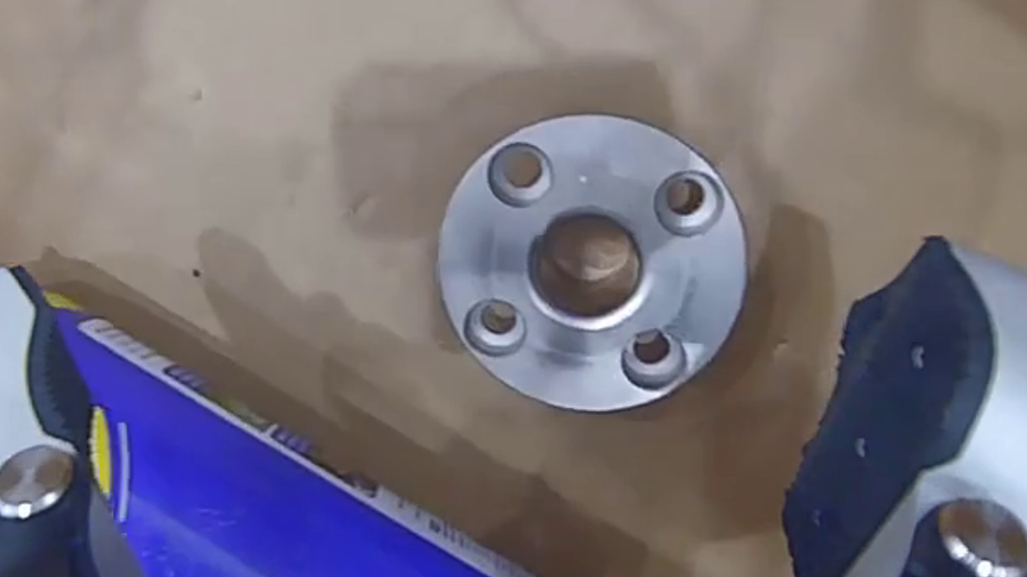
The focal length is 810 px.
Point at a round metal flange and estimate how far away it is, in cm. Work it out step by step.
Position in the image: (594, 241)
Opposite edges: (439, 263), (746, 263)
Size in pixels = 746 - 439 = 307 px
Physical size ~ 5.6 cm
Distance from the camera = focal length * physical size / size in pixels = 810 * 5.6 / 307 = 14.8 cm
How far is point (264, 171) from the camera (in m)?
0.178
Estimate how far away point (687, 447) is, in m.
0.178
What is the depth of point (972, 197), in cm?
15.6
